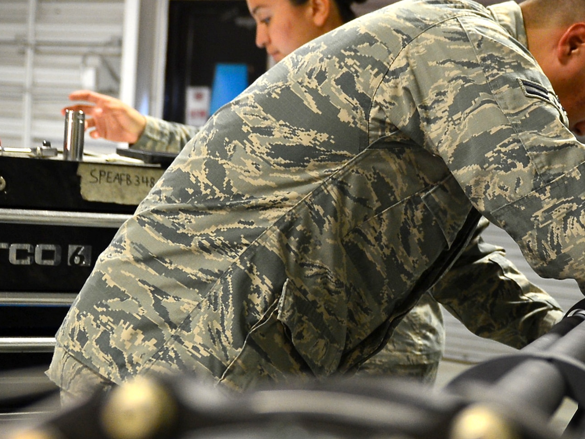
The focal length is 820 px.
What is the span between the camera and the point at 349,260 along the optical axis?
1.26 metres

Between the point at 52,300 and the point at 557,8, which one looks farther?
the point at 52,300

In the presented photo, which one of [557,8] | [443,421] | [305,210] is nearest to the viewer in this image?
[443,421]

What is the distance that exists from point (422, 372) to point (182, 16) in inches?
194

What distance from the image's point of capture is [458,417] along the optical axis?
0.98ft

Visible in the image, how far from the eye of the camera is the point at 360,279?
1.27 metres

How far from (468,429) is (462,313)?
141 cm

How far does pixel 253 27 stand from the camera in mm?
6046

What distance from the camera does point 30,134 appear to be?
735 centimetres

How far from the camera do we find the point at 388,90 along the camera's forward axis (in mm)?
1143

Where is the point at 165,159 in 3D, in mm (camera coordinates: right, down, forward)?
(-361, -171, 2329)

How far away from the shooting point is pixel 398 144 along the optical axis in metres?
1.22

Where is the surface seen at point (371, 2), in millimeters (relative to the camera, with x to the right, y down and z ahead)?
(563, -1544, 5852)

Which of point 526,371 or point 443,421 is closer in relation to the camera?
point 443,421

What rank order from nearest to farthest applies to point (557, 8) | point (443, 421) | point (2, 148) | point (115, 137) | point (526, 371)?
point (443, 421), point (526, 371), point (557, 8), point (2, 148), point (115, 137)

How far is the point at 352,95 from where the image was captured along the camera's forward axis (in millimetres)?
1174

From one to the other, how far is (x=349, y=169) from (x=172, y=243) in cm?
30

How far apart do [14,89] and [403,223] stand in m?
6.79

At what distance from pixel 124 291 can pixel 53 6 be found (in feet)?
21.0

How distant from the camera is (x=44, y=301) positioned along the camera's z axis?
2.24 metres

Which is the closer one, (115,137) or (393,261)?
(393,261)

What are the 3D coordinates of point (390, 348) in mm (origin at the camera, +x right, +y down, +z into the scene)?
(221, 292, 1873)

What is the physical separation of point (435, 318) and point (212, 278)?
0.90 meters
